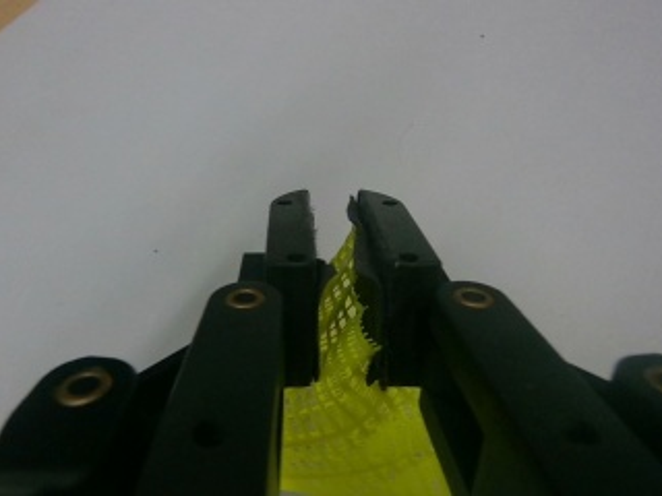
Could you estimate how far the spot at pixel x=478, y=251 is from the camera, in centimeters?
14.8 centimeters
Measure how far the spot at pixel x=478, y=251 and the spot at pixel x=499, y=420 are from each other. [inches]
3.8 inches
